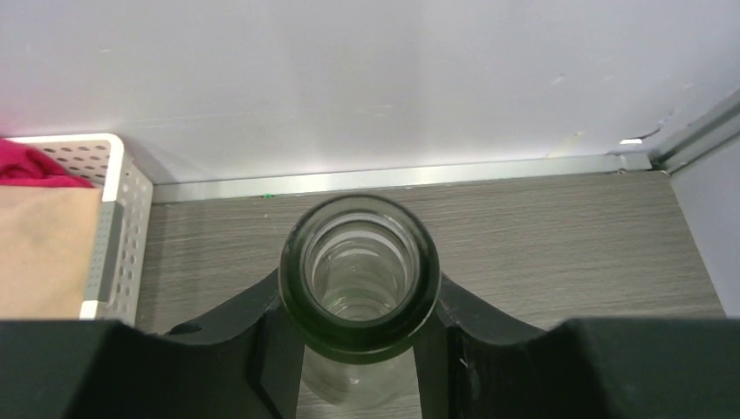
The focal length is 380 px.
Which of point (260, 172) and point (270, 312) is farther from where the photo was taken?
point (260, 172)

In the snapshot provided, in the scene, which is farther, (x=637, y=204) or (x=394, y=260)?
(x=637, y=204)

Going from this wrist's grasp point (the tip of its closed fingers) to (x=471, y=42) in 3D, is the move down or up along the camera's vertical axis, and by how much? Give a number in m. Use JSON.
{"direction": "up", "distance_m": 0.141}

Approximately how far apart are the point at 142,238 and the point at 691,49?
1.635ft

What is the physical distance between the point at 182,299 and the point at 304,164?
177 mm

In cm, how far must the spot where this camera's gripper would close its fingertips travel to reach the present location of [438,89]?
21.2

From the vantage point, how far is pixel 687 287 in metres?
0.37

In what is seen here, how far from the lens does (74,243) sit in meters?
0.30

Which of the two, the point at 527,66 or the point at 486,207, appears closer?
the point at 527,66

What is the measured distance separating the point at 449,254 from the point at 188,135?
27.0cm

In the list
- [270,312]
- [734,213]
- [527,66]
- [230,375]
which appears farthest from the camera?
[734,213]

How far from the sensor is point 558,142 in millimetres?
402

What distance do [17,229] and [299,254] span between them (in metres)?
0.32

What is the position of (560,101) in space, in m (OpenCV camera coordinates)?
(0.176, -0.101, 0.338)

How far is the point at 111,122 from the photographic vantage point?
31.3 centimetres

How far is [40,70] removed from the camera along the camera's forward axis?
0.26 metres

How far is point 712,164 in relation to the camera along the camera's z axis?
1.287 feet

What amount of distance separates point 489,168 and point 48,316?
41.2cm

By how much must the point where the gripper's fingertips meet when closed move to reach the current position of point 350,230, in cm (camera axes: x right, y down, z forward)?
(-0.1, -1.3, -4.6)

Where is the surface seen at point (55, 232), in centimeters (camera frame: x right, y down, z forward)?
(-24.5, 1.5, 29.5)

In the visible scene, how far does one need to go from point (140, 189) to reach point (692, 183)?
578 mm

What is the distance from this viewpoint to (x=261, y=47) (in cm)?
25.8

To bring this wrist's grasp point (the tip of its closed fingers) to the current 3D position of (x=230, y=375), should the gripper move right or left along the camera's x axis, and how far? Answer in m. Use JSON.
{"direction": "left", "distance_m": 0.020}

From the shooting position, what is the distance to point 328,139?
36.1cm

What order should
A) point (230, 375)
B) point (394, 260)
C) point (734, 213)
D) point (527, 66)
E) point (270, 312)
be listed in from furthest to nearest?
point (734, 213)
point (527, 66)
point (394, 260)
point (270, 312)
point (230, 375)

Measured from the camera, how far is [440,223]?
387 millimetres

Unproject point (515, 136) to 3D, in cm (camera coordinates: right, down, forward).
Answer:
(15.4, -8.0, 38.5)
